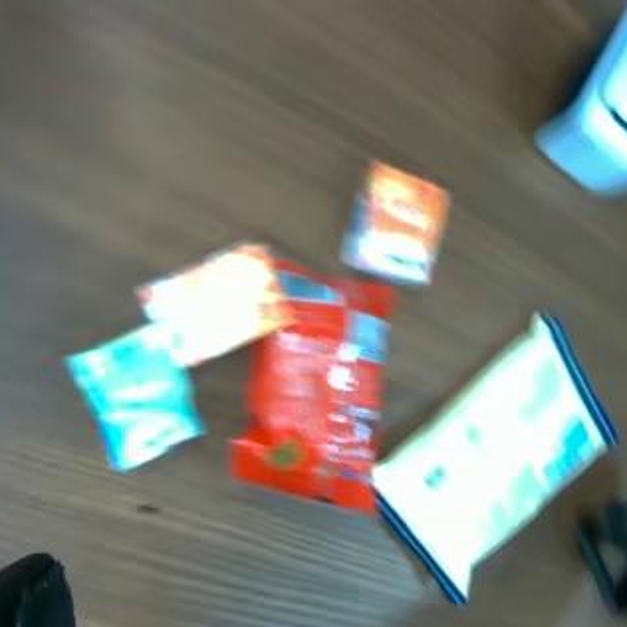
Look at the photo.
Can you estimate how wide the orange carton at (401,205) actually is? 6.2 cm
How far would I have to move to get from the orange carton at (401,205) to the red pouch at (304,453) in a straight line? 18.4 cm
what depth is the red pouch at 41.0 cm
